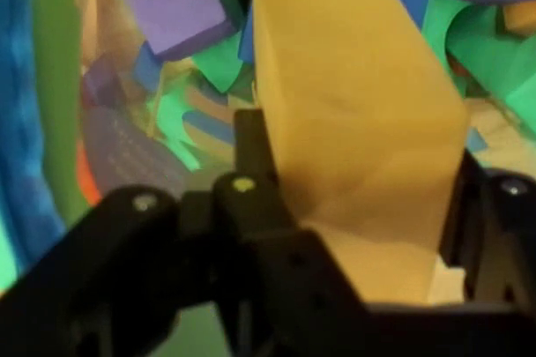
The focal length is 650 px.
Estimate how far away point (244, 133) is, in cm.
15.2
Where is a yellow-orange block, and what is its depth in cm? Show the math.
Location: (359, 98)
Endpoints: (270, 141), (466, 130)
Size in the image = √((466 − 270)² + (141 − 130)²) = 196 px
Actual size ≈ 3.9 cm
Depth = focal length × actual size / size in the image = 650 × 3.9 / 196 = 12.9 cm
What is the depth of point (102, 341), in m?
0.096
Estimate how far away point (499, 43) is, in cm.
31.5
